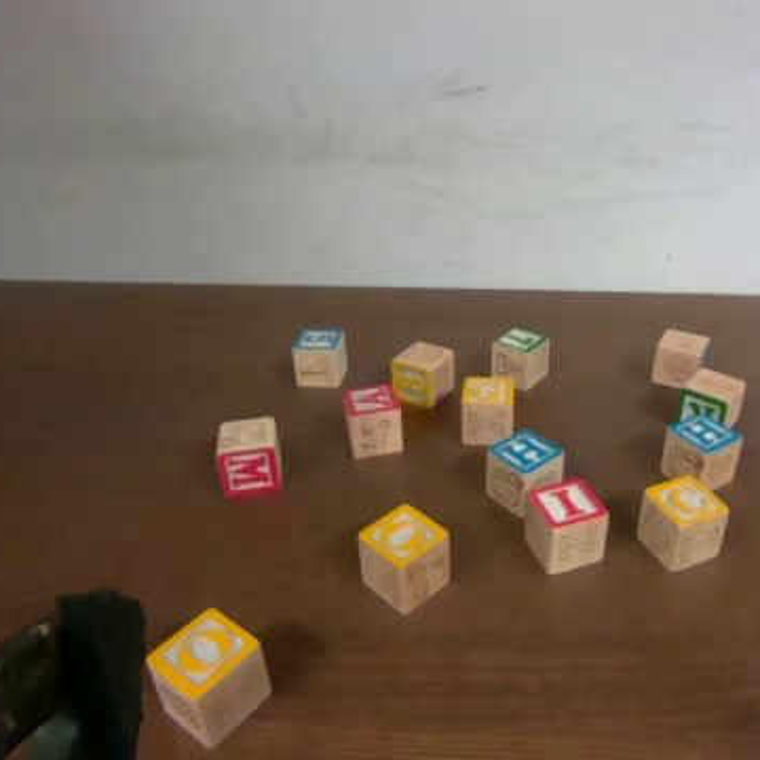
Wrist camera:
<question>Would the wooden cube at (207,666) go between two walls 3 inches apart? Yes or no?</question>
<answer>yes</answer>
